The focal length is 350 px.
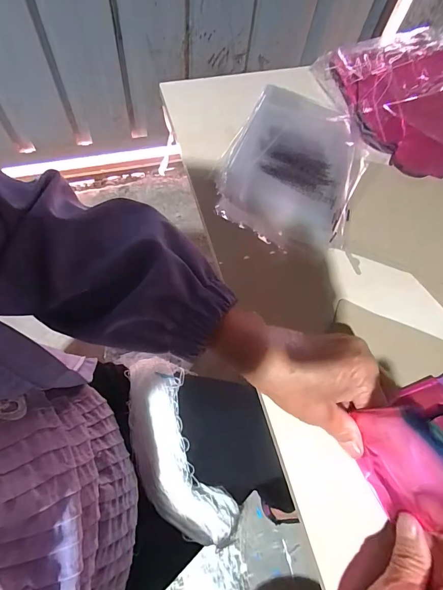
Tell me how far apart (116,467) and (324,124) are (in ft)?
1.506

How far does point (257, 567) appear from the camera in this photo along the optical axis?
0.892m

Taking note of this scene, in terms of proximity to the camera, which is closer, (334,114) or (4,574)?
(4,574)

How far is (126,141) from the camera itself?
135.6 cm

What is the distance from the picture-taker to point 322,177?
389mm

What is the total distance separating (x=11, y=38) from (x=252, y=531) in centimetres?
156.8

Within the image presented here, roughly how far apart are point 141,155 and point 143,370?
1.149m

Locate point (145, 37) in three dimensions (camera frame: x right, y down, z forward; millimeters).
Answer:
(-237, -808, 1098)

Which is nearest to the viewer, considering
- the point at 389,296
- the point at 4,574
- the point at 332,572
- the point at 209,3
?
the point at 4,574

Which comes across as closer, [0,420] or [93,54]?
[0,420]

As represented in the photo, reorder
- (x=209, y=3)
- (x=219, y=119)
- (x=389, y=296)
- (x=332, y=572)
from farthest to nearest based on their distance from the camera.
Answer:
1. (x=209, y=3)
2. (x=219, y=119)
3. (x=389, y=296)
4. (x=332, y=572)

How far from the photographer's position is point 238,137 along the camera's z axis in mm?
408

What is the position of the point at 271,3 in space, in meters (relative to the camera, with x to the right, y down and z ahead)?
(0.160, -0.939, 1.124)

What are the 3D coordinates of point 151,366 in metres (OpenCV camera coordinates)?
(-0.096, 0.098, 0.481)

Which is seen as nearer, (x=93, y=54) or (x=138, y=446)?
(x=138, y=446)

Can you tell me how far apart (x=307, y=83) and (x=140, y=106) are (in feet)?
3.309

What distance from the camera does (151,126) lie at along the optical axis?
132.6cm

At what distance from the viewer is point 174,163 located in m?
1.429

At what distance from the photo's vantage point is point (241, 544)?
906mm

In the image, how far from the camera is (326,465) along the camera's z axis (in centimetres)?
28.0

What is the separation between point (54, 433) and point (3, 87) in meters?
1.338

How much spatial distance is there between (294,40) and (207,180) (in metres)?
1.232

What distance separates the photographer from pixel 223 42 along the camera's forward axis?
44.30 inches
